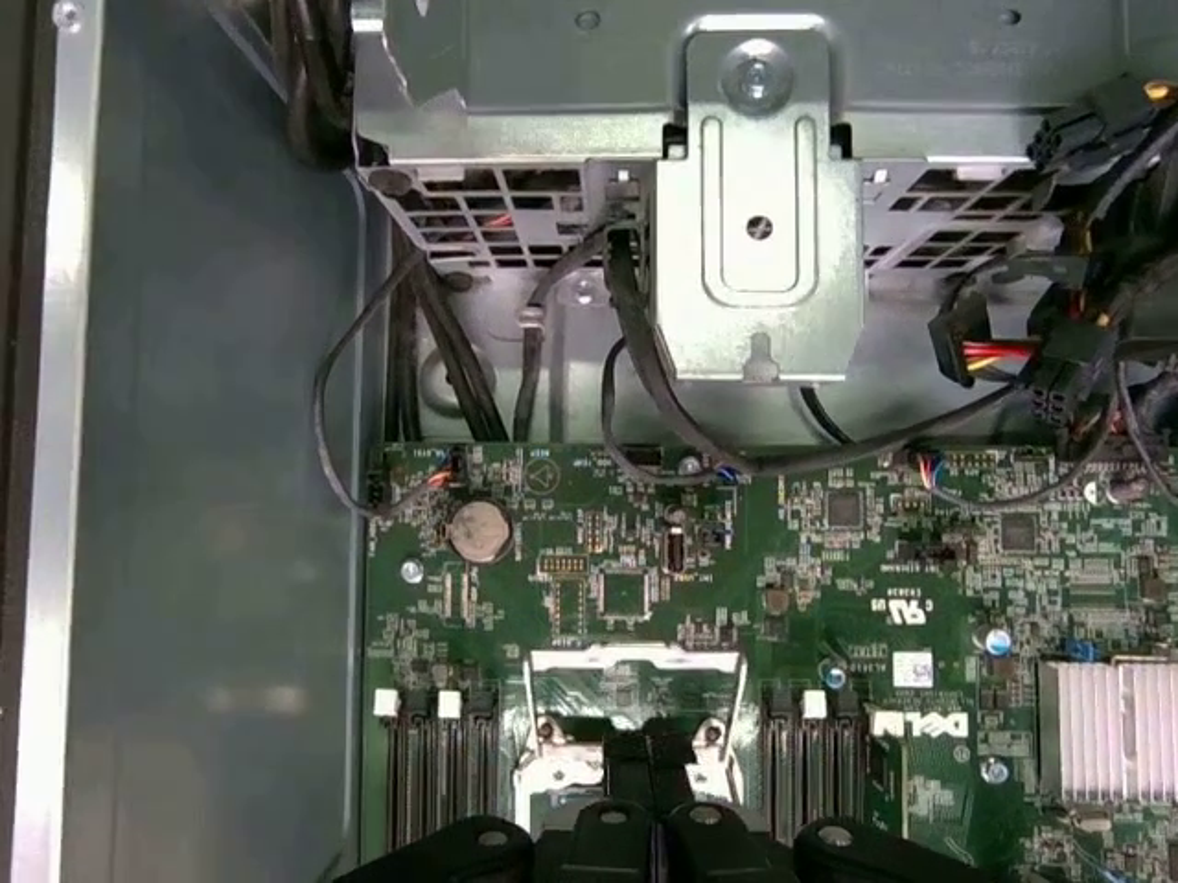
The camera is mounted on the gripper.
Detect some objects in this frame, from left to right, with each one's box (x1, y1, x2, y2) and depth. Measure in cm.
- black cable: [313, 252, 433, 519], 23.6 cm
- green circuit board: [361, 443, 1178, 883], 24.2 cm
- black cable: [512, 230, 606, 443], 22.6 cm
- silver metal bracket: [512, 644, 747, 830], 23.8 cm
- black cable: [600, 338, 714, 487], 24.4 cm
- black cable: [606, 232, 1020, 475], 17.6 cm
- silver metal bracket: [653, 15, 865, 383], 16.8 cm
- black cable: [801, 386, 854, 445], 25.2 cm
- black memory slot: [801, 721, 828, 826], 23.8 cm
- black memory slot: [834, 717, 867, 819], 23.6 cm
- black cable connector: [928, 291, 992, 388], 20.6 cm
- black cable: [930, 397, 1117, 513], 23.3 cm
- black cable connector: [1022, 320, 1117, 427], 15.8 cm
- black cable connector: [1027, 75, 1158, 173], 15.7 cm
- silver heat sink: [1040, 662, 1178, 804], 23.0 cm
- black cable: [1115, 362, 1178, 506], 23.2 cm

